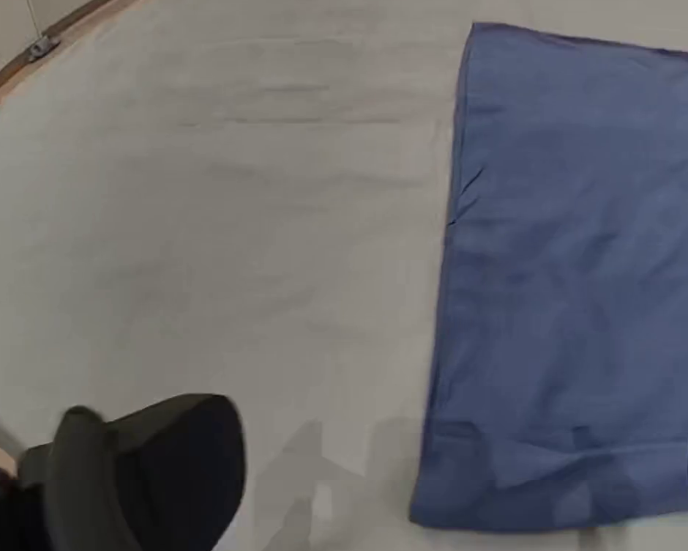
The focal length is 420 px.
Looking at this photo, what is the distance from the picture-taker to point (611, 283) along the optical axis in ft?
0.675

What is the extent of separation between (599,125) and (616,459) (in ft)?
0.903

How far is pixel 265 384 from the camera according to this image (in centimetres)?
22.2

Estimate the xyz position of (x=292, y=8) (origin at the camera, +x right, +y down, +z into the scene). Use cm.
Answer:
(-10.7, -40.9, 57.2)

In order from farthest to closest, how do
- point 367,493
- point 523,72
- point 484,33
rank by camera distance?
point 484,33
point 523,72
point 367,493

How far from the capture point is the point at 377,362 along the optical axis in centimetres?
21.7

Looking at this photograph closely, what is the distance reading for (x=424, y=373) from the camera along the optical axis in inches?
8.20

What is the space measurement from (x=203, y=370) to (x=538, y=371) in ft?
0.592

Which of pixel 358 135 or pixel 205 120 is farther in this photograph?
pixel 205 120

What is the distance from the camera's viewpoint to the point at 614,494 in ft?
0.487

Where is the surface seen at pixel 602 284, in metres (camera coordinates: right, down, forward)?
(0.147, 0.010, 0.207)

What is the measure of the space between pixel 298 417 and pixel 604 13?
26.45 inches

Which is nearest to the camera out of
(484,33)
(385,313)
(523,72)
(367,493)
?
(367,493)

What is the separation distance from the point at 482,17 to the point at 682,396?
20.54 inches

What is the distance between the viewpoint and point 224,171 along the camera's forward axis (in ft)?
1.086

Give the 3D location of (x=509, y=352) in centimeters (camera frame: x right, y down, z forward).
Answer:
(8.3, 4.2, 20.1)

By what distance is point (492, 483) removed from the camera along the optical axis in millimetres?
169

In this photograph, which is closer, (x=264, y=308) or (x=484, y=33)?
(x=264, y=308)

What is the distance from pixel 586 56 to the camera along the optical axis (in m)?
0.364

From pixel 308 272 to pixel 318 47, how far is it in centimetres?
33.0

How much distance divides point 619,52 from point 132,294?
0.555 metres

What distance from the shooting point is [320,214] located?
0.932ft

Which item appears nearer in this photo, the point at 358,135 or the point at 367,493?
the point at 367,493
